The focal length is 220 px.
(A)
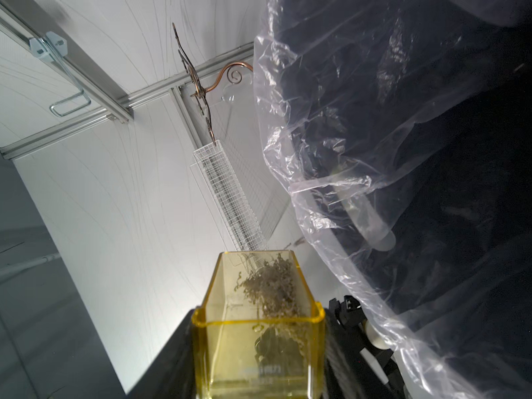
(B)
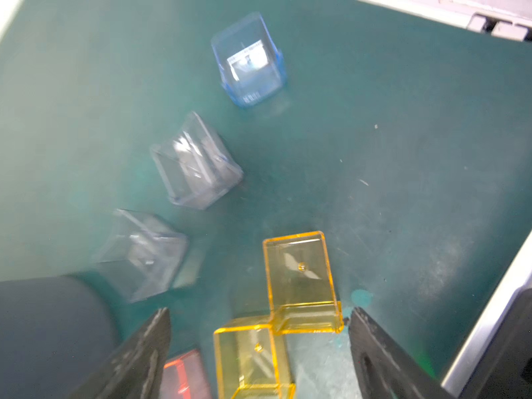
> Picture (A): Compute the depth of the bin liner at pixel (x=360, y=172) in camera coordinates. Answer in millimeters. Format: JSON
{"estimate_mm": 183}
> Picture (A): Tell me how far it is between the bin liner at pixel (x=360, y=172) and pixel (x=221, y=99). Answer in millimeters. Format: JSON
{"estimate_mm": 714}
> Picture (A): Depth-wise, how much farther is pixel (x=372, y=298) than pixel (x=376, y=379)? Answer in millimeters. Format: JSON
{"estimate_mm": 113}
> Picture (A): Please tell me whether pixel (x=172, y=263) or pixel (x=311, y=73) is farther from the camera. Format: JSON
{"estimate": "pixel (x=172, y=263)"}
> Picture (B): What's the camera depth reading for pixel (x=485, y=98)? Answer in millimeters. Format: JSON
{"estimate_mm": 170}
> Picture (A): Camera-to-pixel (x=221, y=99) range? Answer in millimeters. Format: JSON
{"estimate_mm": 782}
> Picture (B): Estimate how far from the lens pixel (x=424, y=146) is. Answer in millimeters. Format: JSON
{"estimate_mm": 175}
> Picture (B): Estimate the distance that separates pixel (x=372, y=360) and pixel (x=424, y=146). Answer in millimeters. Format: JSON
{"estimate_mm": 155}
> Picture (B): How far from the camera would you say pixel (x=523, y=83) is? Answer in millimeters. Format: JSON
{"estimate_mm": 166}
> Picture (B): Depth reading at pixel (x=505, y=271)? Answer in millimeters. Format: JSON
{"estimate_mm": 152}
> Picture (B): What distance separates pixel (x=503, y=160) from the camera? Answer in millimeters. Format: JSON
{"estimate_mm": 163}
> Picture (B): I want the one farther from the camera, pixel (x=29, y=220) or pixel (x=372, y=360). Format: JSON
{"estimate": "pixel (x=29, y=220)"}
